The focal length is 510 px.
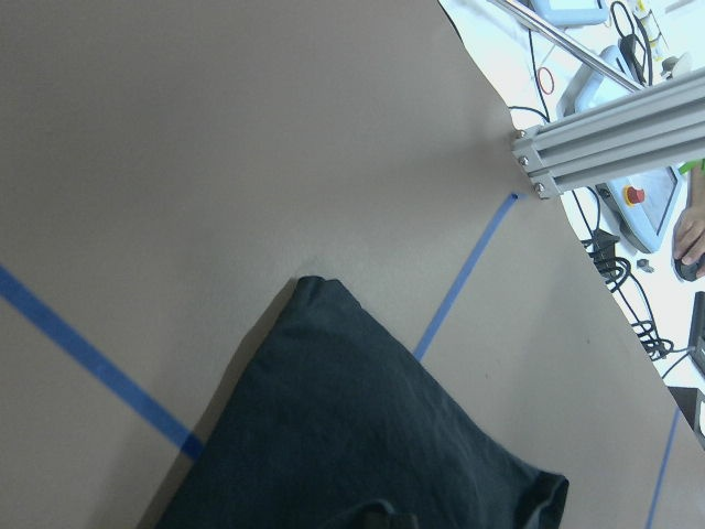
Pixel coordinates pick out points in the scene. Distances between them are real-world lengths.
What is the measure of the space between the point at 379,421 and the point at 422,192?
0.181 metres

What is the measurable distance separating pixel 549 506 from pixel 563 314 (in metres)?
0.182

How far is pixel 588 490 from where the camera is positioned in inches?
20.00

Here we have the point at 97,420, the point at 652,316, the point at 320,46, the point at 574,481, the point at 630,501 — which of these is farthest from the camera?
the point at 652,316

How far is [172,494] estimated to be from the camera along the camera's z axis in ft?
0.875

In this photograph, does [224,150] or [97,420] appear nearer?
[97,420]

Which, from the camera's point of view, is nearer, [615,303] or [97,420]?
[97,420]

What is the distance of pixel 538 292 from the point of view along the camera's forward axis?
1.626ft

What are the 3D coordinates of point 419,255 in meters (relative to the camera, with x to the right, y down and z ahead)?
(0.051, -0.010, 0.397)

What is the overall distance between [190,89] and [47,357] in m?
0.168

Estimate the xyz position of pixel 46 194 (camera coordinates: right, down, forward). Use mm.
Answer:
(-150, -36, 251)

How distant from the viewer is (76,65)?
0.268 metres

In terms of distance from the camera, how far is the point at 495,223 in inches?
18.44

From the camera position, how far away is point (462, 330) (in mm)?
418

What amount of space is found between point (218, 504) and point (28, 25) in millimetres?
267

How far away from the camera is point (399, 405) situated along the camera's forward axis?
35.9 centimetres

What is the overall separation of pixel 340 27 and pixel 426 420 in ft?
0.980

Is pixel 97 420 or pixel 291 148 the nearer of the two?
pixel 97 420

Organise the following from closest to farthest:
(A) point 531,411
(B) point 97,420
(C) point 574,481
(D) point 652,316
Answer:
(B) point 97,420
(A) point 531,411
(C) point 574,481
(D) point 652,316

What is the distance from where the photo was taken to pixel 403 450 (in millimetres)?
352

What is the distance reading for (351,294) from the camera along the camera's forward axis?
1.159 feet

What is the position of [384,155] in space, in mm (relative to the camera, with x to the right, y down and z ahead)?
(24, -85, 391)

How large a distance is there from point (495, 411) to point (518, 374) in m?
0.045
